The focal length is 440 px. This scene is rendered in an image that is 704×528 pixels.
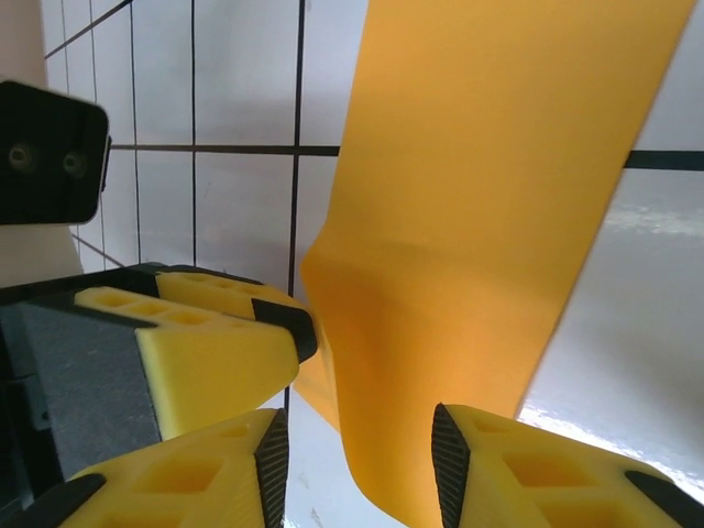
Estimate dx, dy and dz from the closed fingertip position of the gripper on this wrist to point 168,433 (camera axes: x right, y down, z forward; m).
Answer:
(-0.046, 0.006, 0.012)

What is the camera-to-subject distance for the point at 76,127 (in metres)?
0.14

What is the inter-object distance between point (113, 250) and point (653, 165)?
0.41 m

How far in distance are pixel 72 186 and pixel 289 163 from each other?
0.08m

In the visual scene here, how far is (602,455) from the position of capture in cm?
6.7

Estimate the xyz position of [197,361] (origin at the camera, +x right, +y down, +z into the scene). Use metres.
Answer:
(-0.038, 0.023, 0.108)

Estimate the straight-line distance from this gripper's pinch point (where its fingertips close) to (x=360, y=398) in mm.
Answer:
79

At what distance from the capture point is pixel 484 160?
0.12 metres

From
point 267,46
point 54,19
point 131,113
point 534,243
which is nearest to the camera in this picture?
point 534,243

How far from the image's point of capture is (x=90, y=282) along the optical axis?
0.15 metres

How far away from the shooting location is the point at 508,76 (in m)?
0.11

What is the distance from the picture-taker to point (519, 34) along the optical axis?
11.1 cm

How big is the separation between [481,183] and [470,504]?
0.277 feet

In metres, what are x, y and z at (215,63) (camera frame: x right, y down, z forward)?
(-0.071, -0.107, 0.225)

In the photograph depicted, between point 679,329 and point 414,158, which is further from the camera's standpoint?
point 414,158

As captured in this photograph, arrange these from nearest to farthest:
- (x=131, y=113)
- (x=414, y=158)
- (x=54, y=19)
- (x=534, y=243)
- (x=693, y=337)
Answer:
(x=693, y=337) < (x=534, y=243) < (x=414, y=158) < (x=131, y=113) < (x=54, y=19)

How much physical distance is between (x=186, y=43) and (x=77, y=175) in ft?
0.44

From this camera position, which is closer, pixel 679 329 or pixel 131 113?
pixel 679 329

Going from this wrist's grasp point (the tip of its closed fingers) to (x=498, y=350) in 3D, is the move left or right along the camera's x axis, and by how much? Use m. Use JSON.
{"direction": "right", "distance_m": 0.040}

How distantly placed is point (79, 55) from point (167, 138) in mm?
224

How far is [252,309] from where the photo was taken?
14.7 cm

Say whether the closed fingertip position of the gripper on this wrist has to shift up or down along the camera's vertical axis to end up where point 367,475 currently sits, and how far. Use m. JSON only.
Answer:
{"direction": "down", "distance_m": 0.048}

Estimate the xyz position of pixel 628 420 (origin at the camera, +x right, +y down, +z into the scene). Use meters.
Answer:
(0.066, 0.036, 0.102)

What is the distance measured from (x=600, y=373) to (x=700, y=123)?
0.06 m

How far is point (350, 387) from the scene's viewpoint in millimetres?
173

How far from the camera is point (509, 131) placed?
4.54 inches

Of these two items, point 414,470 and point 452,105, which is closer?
point 452,105
